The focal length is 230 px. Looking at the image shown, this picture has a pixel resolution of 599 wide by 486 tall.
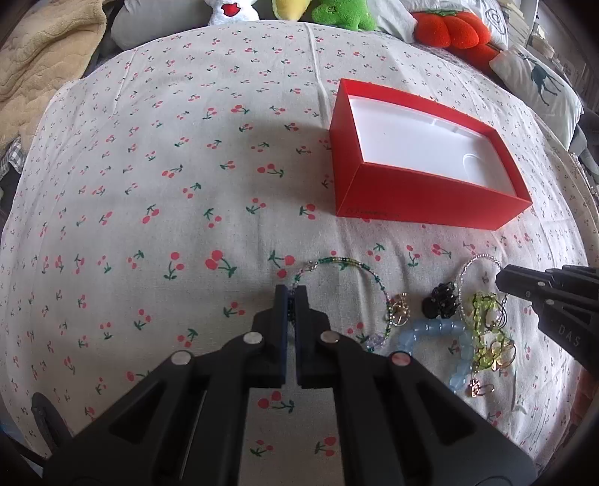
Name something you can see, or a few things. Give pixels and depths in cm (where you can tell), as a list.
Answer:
- cherry-print cloth (187,224): 13.9 cm
- green beaded bracelet (347,263)
- red box (419,202): 13.2 cm

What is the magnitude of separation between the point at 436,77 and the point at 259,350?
441 millimetres

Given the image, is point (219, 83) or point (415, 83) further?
point (415, 83)

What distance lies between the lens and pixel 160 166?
0.538ft

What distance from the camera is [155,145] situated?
0.176 metres

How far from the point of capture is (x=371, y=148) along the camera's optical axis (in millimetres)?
139

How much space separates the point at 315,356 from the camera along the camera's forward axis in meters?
0.071

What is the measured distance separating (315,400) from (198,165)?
0.178m

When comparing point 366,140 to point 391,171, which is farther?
point 366,140

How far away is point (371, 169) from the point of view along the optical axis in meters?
0.110

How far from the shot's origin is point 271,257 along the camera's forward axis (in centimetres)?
13.3

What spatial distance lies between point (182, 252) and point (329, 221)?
9.6 centimetres

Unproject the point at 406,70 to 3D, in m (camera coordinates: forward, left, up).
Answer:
(0.249, -0.177, 0.251)

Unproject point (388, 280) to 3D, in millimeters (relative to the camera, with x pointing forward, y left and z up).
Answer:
(134, -63, -28)

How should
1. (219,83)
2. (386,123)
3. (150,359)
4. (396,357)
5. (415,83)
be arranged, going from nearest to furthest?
(396,357) → (150,359) → (386,123) → (219,83) → (415,83)

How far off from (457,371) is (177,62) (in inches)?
17.91

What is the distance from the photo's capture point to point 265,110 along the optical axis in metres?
0.196

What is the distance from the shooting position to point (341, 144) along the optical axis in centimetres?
15.1
